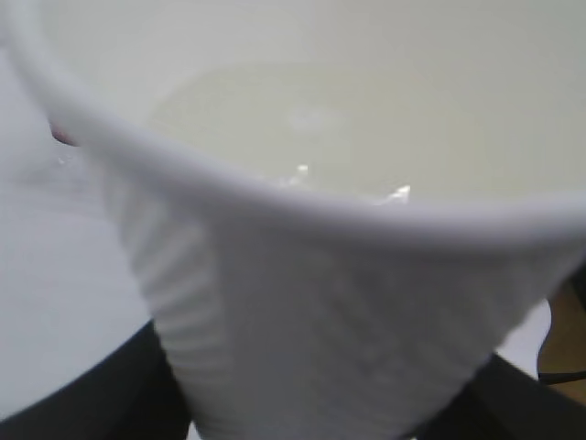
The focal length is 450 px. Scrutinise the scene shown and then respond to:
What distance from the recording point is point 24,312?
25.8 centimetres

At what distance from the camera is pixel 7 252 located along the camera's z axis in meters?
0.292

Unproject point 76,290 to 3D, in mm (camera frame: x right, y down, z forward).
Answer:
(-130, 51, 272)

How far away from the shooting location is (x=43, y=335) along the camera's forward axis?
247 mm

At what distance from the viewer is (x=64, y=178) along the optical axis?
0.351 metres

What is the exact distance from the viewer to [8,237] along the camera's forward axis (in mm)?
302

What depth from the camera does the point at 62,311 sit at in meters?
0.260

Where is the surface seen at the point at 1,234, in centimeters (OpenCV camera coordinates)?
(-19.5, 2.0, 30.5)

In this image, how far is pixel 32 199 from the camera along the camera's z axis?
330 mm

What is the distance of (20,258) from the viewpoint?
0.289 metres

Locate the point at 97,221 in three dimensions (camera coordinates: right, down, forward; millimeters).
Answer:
(-138, 12, 319)

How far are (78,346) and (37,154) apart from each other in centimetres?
19.5

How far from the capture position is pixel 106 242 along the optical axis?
0.303 m
